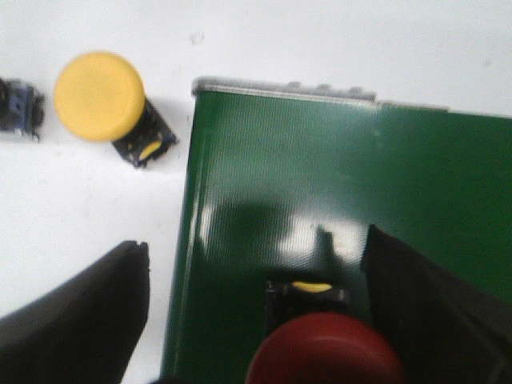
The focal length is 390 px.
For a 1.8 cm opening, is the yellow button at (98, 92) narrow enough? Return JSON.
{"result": false}
